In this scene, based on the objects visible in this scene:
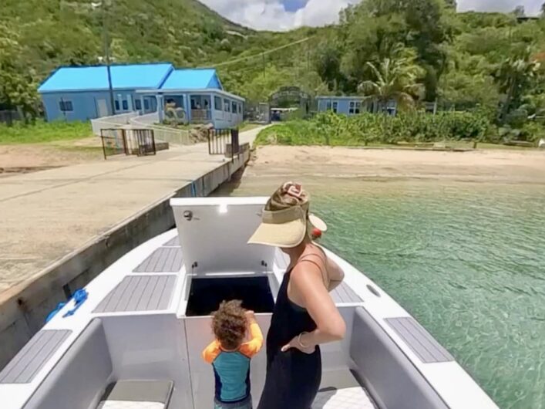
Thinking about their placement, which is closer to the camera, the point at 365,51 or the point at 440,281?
the point at 440,281

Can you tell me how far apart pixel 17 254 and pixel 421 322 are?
4605 mm

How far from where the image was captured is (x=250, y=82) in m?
54.4

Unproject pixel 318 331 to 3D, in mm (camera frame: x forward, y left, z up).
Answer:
(1271, -158, -434)

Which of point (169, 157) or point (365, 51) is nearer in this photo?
point (169, 157)

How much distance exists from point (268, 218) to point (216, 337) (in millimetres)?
777

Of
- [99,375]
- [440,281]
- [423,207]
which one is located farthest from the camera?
[423,207]

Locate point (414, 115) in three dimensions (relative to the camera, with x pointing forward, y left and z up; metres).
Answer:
(25.65, -9.82, 6.17)

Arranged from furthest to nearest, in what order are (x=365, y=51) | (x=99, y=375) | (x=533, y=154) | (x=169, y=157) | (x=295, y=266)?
(x=365, y=51)
(x=533, y=154)
(x=169, y=157)
(x=99, y=375)
(x=295, y=266)

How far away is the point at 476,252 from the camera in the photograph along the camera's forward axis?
6980 millimetres

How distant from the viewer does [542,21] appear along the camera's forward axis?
52.6 meters

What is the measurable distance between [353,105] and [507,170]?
2220cm

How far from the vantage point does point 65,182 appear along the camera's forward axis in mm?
8425

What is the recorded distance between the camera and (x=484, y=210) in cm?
1043

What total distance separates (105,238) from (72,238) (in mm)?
362

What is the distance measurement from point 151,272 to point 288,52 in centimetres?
8381

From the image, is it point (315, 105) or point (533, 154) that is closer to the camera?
point (533, 154)

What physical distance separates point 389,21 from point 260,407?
42.2 m

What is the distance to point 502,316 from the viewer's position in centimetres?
476

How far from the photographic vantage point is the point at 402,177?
1573cm

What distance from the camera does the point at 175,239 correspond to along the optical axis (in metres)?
4.16

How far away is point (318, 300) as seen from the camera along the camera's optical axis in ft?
4.07

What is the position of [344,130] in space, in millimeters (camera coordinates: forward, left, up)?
(25510, -4985, 5123)
